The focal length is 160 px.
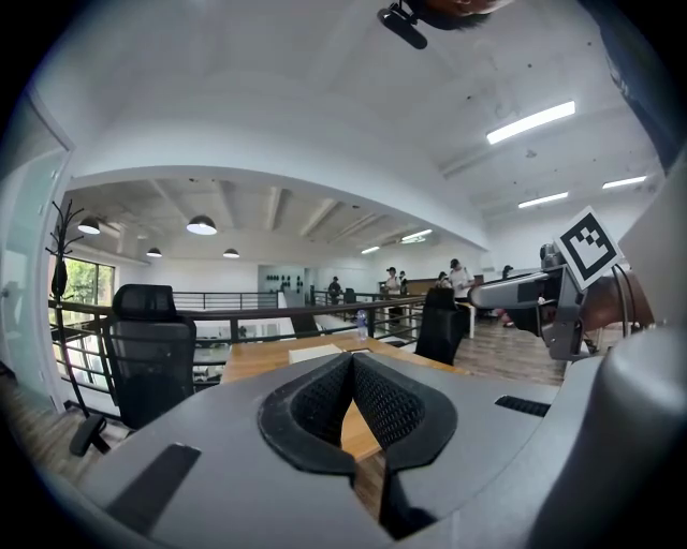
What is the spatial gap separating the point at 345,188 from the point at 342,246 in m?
4.605

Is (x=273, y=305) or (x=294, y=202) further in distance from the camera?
(x=273, y=305)

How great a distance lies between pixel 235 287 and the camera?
525.5 centimetres

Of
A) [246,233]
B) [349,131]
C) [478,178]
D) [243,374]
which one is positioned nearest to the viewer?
[243,374]

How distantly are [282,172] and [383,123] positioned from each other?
6.302 feet

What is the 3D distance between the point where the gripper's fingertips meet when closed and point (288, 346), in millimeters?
1084

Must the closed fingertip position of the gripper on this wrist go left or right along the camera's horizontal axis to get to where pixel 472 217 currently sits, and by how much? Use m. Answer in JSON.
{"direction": "right", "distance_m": 3.279}

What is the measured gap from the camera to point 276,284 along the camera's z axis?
231.45 inches

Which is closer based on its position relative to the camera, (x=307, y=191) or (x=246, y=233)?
(x=307, y=191)

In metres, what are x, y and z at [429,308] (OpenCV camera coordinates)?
(0.738, 0.315, 1.349)

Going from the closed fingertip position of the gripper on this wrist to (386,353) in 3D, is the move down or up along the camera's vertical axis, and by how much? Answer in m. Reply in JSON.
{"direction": "down", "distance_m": 0.443}

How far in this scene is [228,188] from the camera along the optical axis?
10.880ft

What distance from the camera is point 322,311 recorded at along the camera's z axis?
142.3 centimetres

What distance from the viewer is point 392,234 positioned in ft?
18.611

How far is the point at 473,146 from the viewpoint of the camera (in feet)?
6.685

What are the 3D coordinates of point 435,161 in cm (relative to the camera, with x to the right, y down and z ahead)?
(173.7, -222.5, 261.3)

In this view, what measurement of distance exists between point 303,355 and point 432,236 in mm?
6232

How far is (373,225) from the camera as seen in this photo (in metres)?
5.544

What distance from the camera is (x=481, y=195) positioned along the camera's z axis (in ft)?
10.570

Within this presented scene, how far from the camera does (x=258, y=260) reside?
5.517 m

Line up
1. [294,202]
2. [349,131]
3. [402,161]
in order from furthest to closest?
[294,202]
[402,161]
[349,131]

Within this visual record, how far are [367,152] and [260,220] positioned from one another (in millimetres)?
4741

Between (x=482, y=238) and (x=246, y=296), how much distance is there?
7883mm

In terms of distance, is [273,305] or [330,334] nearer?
[330,334]

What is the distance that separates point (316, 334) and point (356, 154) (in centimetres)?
208.8

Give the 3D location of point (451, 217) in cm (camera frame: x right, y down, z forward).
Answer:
(204.8, -111.2, 279.7)

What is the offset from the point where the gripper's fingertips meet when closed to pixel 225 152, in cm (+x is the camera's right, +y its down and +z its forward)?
(-106.9, -110.9, 91.3)
